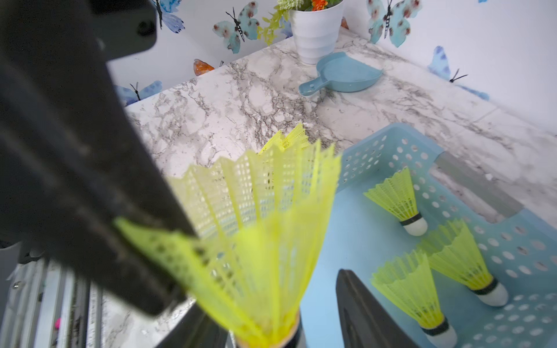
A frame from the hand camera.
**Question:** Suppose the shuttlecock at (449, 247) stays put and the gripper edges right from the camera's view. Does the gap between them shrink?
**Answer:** Yes.

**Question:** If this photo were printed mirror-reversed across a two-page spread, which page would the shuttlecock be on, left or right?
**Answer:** Left.

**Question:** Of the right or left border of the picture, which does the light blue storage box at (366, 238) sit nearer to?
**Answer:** Right.

